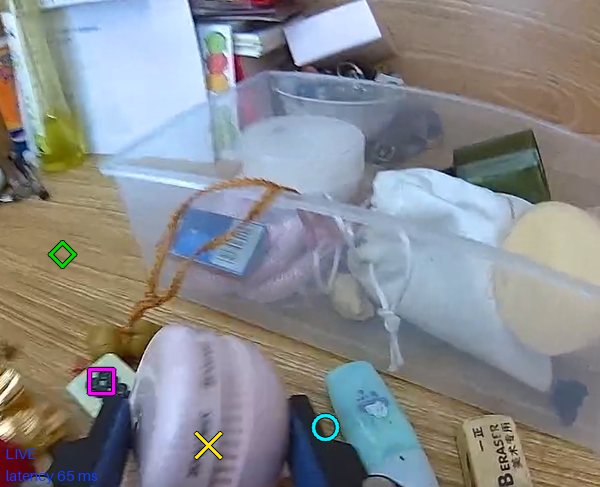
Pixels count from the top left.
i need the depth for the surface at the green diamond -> Maybe 232 mm.
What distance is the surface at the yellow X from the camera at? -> Close to 88 mm.
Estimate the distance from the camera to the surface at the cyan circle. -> It's 149 mm away.
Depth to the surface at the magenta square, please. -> Roughly 141 mm from the viewpoint.
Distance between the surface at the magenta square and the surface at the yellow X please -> That's roughly 76 mm.
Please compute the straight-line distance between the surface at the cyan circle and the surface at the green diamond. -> My estimate is 191 mm.
